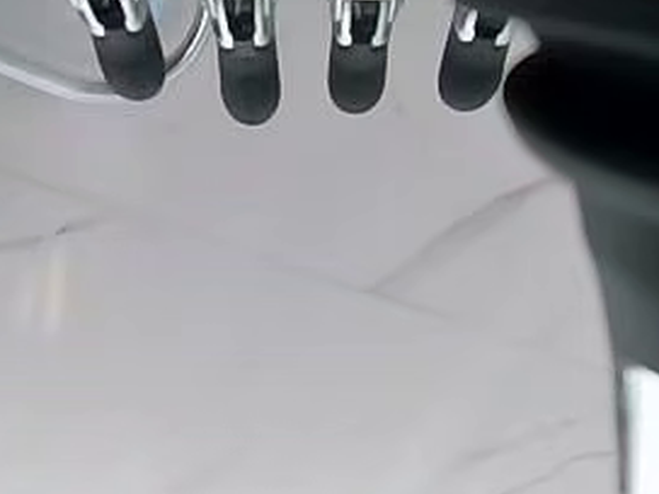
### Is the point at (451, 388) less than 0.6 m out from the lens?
No.

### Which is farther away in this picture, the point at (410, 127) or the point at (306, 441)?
The point at (306, 441).

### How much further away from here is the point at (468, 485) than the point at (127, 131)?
0.350 m.

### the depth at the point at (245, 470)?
1.030 m.

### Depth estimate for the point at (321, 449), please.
1.043 m.

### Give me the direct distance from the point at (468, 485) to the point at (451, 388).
0.189 m.

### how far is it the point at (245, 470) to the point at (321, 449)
0.107 m.

